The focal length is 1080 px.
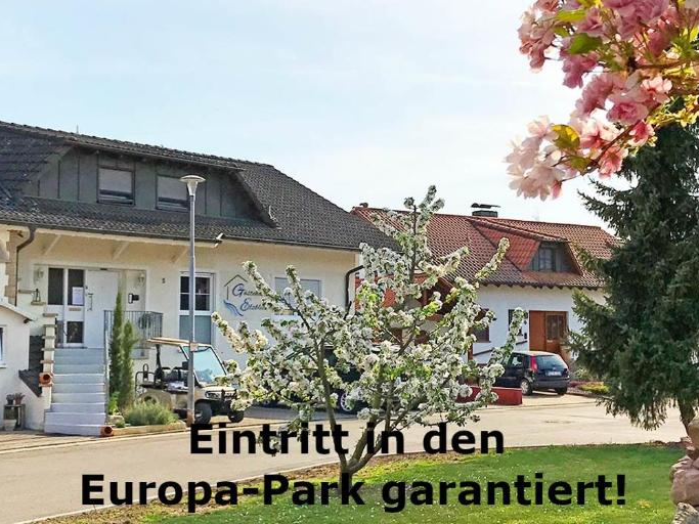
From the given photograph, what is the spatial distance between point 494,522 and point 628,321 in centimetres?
1020

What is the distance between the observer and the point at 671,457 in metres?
16.5

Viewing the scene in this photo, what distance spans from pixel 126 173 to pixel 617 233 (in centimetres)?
1531

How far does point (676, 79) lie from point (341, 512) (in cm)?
864

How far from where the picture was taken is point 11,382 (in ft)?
78.0

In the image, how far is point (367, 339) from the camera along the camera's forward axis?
11.5 meters

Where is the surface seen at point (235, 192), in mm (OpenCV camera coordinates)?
(-3533, -2148, 33507)

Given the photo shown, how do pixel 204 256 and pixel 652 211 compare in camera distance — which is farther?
pixel 204 256

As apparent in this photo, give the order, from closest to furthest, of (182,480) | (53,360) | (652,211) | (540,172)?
(540,172) < (182,480) < (652,211) < (53,360)

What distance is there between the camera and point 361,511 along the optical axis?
1109cm

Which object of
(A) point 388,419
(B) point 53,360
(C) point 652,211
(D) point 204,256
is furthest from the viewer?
(D) point 204,256

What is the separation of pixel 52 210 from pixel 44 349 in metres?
4.52

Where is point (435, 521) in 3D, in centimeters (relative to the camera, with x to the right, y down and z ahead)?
(83, 252, 1047)

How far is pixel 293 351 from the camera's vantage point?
1161cm

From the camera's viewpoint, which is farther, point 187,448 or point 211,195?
point 211,195

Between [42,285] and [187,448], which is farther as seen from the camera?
[42,285]

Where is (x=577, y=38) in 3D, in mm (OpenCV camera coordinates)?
(562, -550, 2658)

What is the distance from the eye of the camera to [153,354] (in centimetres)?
2888

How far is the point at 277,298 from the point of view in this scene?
38.7 ft

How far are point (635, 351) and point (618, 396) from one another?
3.09 feet

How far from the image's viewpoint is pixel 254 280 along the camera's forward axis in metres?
11.6

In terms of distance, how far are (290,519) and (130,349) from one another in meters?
16.0

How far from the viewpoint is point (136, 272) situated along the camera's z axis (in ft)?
97.3
